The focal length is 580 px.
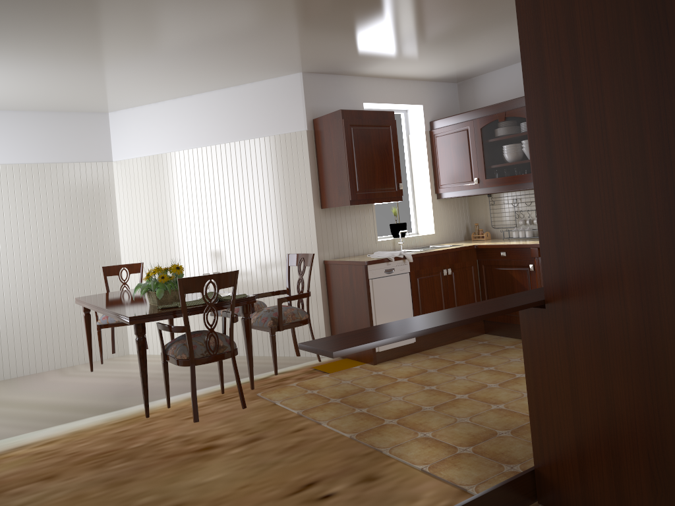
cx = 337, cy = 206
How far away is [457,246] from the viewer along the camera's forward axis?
203 inches

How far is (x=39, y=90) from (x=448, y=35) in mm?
3339

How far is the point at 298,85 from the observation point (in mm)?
5031

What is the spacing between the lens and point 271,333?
375cm

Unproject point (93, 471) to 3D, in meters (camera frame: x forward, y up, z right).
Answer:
(2.99, -1.36, -1.25)

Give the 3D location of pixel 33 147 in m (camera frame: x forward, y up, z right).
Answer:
(5.51, 0.56, -2.88)

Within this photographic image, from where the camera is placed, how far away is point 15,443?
11.6ft

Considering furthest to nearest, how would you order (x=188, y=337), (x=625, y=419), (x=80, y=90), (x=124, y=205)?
(x=124, y=205)
(x=80, y=90)
(x=188, y=337)
(x=625, y=419)

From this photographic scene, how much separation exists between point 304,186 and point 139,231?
6.17 ft

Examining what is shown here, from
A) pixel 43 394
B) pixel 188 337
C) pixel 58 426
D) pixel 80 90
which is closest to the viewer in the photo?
pixel 188 337

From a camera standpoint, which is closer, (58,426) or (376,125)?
(58,426)

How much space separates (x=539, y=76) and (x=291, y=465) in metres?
2.11

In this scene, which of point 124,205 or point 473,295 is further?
point 124,205

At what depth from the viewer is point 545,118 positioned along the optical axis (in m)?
2.11

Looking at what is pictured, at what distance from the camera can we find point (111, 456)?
3162 millimetres

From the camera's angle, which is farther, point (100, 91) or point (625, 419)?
point (100, 91)

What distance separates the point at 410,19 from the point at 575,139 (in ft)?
7.09

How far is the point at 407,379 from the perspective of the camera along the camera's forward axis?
4.05 metres

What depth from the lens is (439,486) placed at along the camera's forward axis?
2481 millimetres

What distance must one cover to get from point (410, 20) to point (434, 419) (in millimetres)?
2524

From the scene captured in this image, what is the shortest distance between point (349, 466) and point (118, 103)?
4.16 meters

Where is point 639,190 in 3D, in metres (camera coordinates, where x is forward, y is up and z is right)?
(1.84, 0.05, 0.95)

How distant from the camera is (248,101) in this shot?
5.24m
